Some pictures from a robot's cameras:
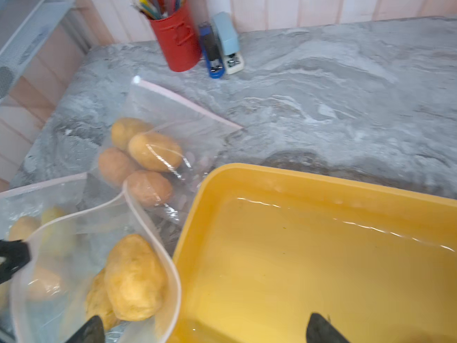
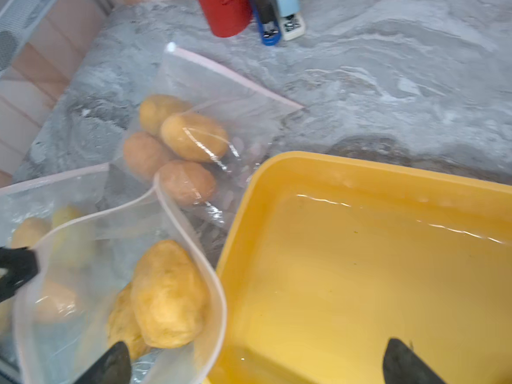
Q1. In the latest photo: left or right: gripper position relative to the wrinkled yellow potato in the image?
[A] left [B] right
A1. [B]

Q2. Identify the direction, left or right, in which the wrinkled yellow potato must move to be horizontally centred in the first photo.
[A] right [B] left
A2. [A]

